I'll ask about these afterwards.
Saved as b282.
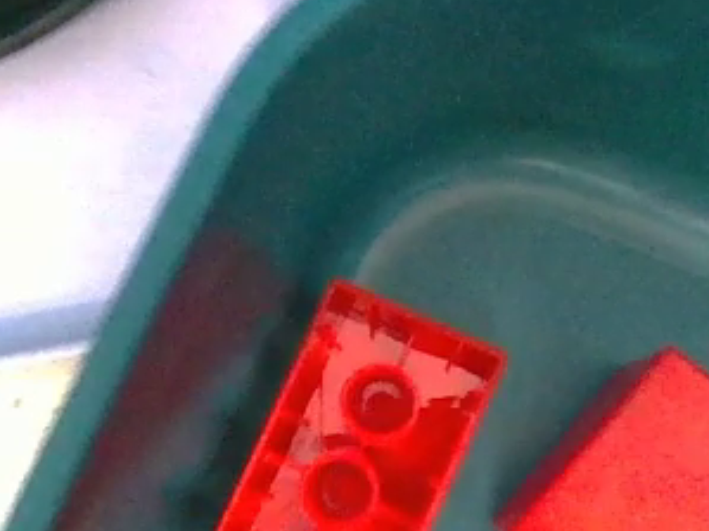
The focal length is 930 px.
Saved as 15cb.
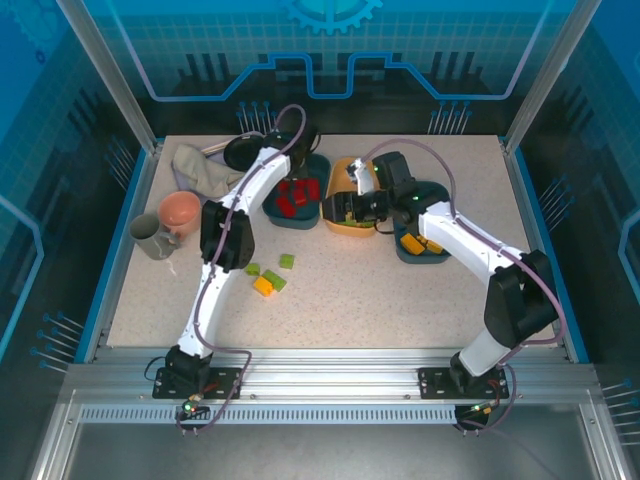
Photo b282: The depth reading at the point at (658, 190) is 0.172 m.
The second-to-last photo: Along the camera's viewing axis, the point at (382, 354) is 0.154 m out.
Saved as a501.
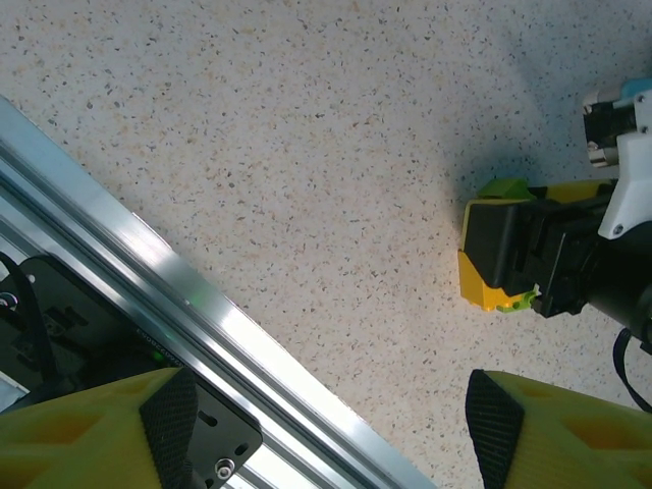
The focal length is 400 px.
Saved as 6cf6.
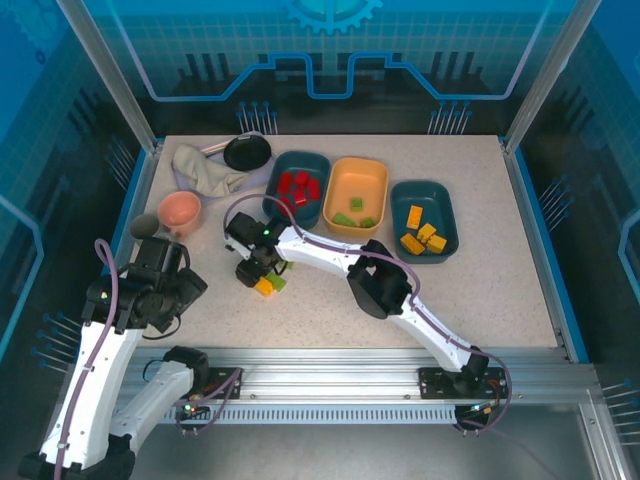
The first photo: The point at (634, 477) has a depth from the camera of 0.138 m.
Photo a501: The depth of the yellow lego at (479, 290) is 0.290 m.
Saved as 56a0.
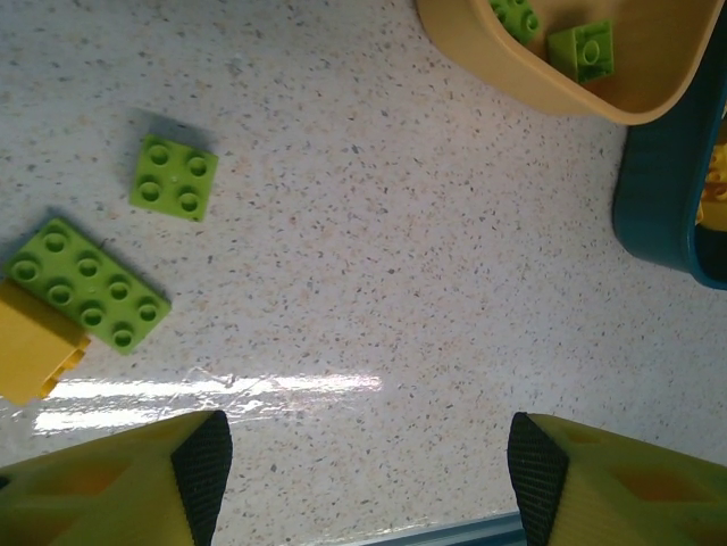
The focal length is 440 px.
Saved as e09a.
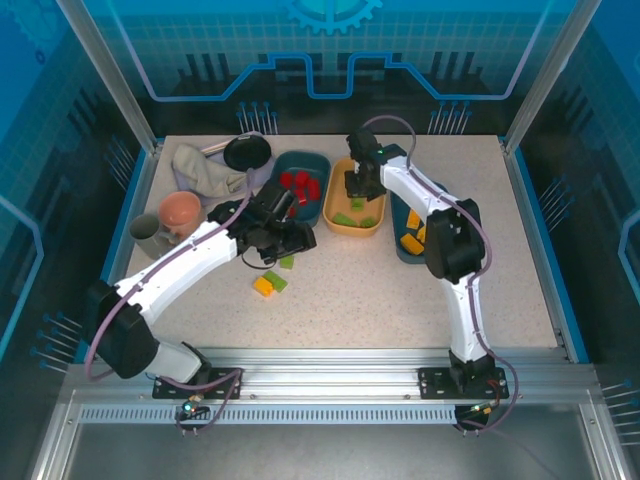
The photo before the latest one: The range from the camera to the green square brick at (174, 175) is 0.193 m.
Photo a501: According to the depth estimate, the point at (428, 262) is 0.306 m from the camera.
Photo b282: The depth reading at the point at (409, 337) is 0.153 m.
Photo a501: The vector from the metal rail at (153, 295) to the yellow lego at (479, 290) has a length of 0.231 m.
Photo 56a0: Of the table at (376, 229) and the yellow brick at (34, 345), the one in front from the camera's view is the yellow brick.
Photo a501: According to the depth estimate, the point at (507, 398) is 0.074 m from the camera.
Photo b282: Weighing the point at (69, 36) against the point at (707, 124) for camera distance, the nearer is the point at (707, 124).
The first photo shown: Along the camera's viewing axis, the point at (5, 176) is 0.184 m out.
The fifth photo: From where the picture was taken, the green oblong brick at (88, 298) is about 0.197 m away.
